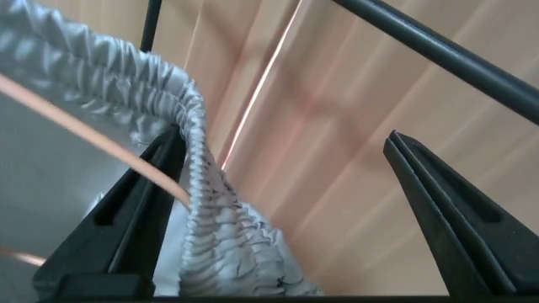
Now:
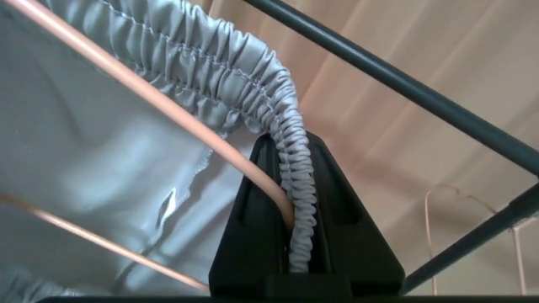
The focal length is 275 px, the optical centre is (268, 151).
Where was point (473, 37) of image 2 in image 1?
out of view
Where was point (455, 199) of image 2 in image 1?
out of view
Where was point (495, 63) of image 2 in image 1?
out of view
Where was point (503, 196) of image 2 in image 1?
out of view
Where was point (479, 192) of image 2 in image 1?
out of view
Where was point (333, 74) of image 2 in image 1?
[424, 105]
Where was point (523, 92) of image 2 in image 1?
out of view
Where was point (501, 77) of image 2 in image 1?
out of view
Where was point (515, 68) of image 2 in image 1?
out of view
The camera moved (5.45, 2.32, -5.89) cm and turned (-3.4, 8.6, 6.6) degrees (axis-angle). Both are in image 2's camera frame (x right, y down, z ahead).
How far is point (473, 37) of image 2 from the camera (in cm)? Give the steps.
In image 1: out of view, so can't triangulate
Depth by eye: about 49.2 cm
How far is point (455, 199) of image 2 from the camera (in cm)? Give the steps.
In image 1: out of view, so can't triangulate
Depth by eye: about 69.1 cm
